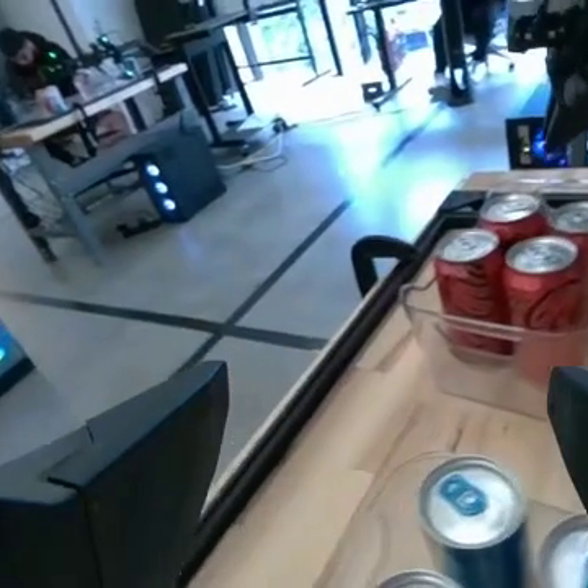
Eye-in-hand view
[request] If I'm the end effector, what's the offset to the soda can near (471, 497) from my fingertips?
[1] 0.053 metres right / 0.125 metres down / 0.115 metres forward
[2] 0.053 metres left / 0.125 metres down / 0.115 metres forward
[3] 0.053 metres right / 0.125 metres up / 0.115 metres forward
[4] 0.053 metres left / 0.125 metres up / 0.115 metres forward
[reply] [1]
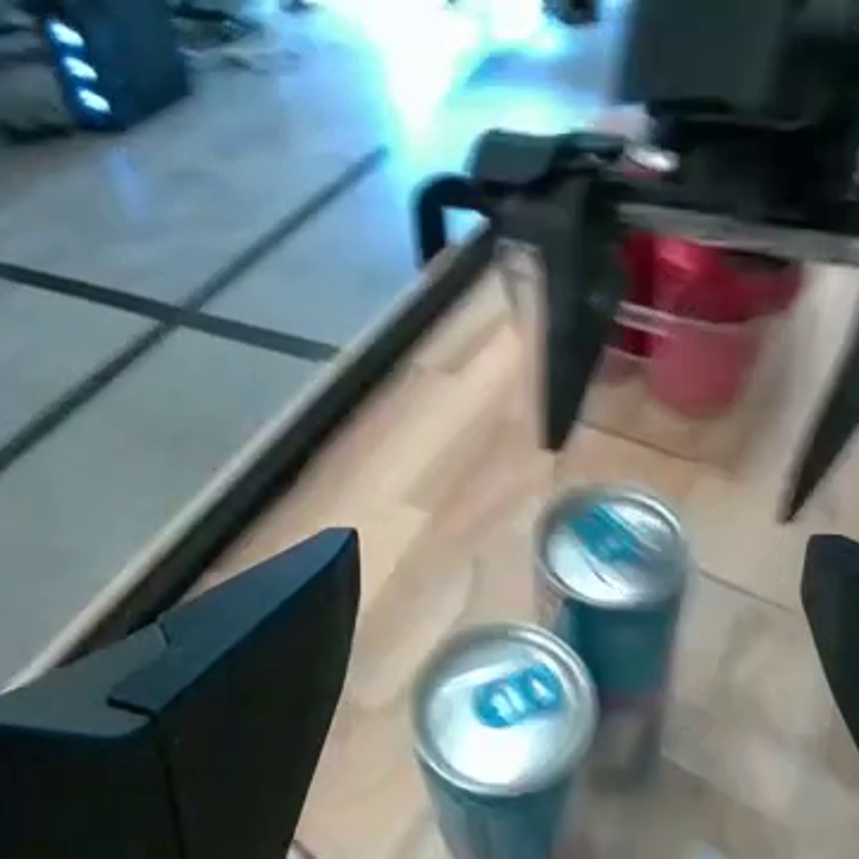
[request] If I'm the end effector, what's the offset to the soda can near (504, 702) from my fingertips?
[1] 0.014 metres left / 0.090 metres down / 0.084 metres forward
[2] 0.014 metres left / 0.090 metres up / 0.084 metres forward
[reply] [1]
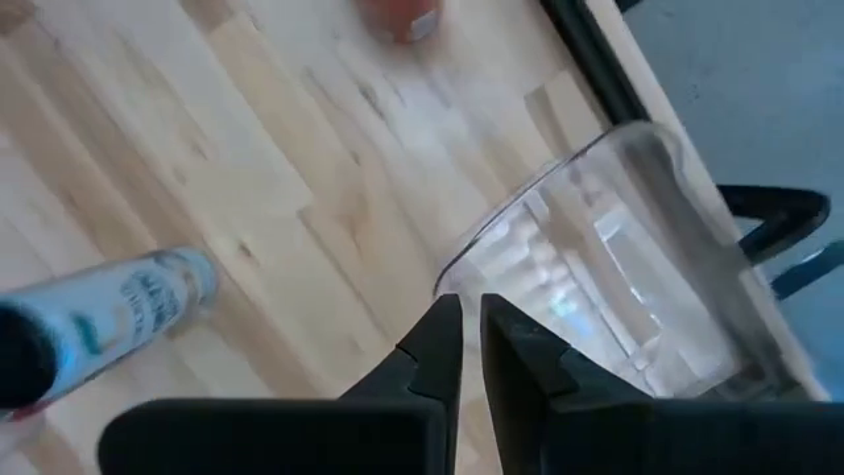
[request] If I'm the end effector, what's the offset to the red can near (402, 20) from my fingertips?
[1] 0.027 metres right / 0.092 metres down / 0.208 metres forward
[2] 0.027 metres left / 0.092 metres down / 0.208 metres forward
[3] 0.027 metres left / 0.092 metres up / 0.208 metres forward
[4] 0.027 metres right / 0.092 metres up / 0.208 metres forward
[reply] [3]
